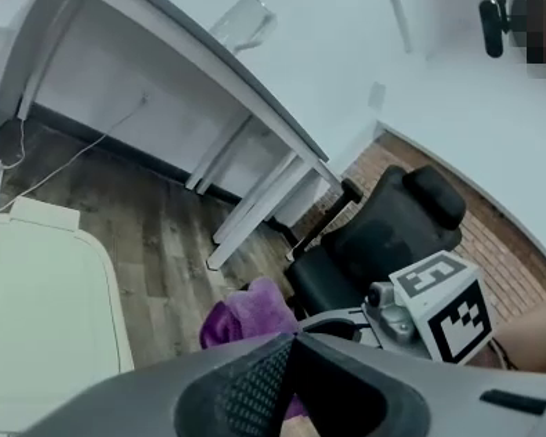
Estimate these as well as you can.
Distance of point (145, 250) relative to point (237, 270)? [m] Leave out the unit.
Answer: 0.50
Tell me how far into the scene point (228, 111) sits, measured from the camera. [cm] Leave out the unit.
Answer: 128
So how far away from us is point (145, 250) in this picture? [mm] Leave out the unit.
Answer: 803
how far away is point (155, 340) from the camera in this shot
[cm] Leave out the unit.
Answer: 55
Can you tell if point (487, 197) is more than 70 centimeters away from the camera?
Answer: yes
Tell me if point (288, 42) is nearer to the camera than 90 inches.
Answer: yes
